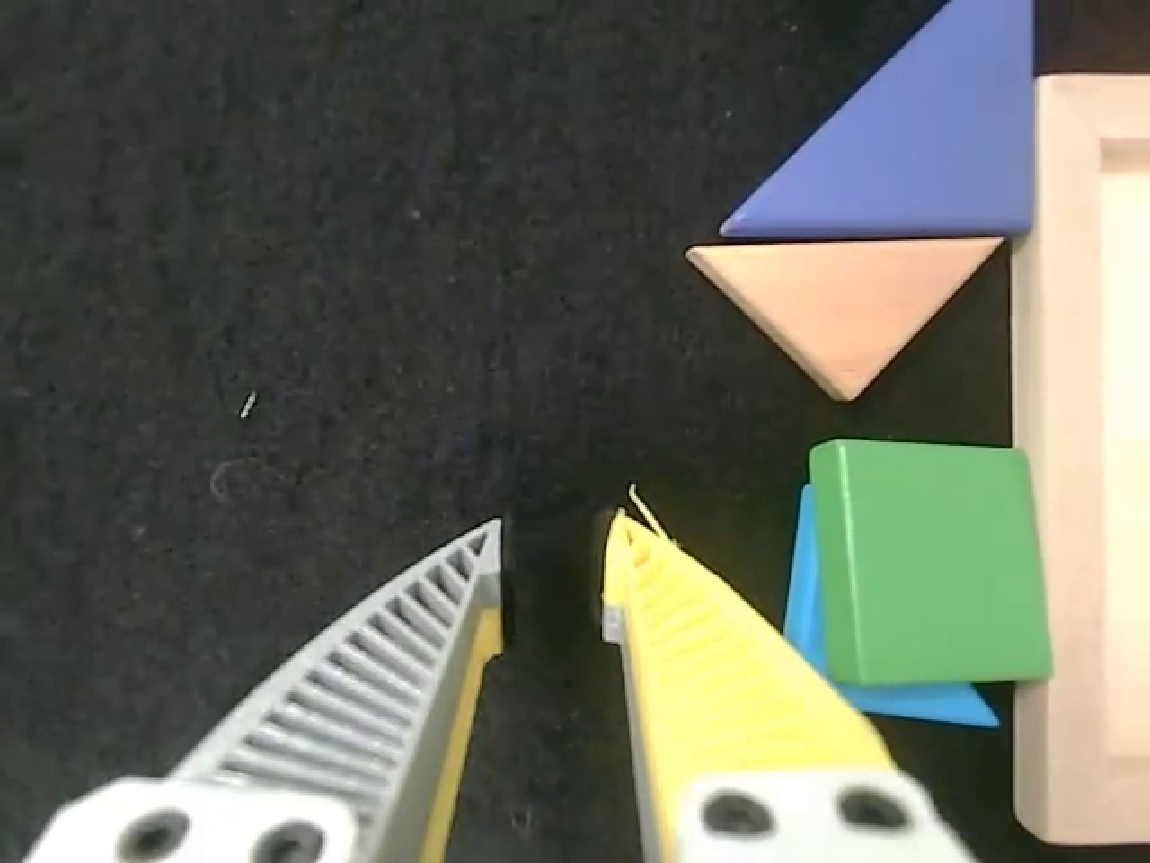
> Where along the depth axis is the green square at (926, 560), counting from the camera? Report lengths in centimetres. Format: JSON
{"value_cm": 12.3}
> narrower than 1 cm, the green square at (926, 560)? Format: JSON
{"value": false}
